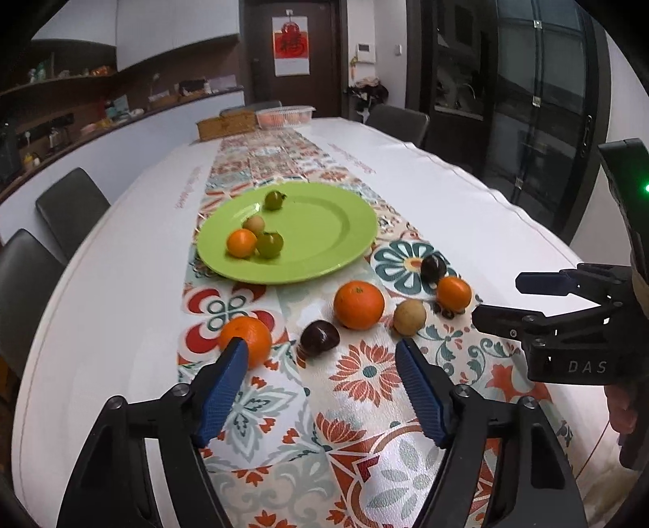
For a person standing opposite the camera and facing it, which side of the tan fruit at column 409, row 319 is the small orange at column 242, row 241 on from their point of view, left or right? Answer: right
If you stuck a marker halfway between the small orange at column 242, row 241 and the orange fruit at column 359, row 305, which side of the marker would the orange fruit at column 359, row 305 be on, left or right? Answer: right
